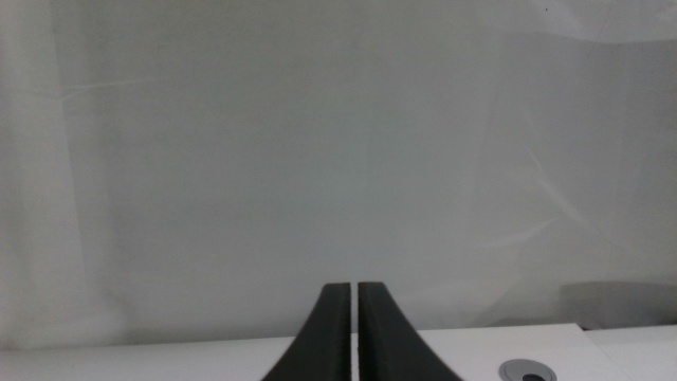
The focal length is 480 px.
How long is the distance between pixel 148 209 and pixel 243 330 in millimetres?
196

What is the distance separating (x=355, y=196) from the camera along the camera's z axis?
22.96 inches

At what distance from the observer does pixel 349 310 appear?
0.10m

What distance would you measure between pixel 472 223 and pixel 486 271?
71mm

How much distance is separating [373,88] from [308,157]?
11.0cm

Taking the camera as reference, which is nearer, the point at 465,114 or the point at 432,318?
the point at 465,114

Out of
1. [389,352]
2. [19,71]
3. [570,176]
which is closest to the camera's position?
[389,352]

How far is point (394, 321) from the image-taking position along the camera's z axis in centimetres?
9.5

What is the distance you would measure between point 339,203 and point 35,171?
1.148 ft

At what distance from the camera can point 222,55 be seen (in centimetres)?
52.9

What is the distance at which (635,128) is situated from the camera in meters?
0.61

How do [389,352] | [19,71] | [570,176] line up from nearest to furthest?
[389,352], [19,71], [570,176]

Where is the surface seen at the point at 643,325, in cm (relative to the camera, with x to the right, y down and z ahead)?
(43.6, 18.4, 66.9)

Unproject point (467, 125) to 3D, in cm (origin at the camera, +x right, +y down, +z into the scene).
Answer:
(16.3, -8.2, 57.6)

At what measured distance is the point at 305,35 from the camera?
20.81 inches

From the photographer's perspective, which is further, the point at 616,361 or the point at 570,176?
the point at 570,176

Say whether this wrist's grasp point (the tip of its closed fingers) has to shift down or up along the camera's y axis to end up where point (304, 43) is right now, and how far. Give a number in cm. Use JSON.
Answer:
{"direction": "up", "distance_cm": 19.8}

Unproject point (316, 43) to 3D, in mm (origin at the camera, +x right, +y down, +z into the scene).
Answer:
(-16, -166, 532)

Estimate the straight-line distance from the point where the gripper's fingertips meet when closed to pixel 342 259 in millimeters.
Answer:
488

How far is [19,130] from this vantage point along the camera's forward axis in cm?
53.5

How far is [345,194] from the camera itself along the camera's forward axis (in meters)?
0.58

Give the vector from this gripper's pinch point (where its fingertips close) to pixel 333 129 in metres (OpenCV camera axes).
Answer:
(-0.005, -0.107, 0.441)

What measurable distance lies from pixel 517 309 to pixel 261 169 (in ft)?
1.28

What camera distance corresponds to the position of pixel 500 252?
0.63 meters

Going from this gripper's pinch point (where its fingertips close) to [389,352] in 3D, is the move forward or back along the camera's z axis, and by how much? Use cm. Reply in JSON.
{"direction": "back", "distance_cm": 3.6}

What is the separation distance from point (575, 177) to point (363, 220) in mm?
279

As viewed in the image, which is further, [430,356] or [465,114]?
[465,114]
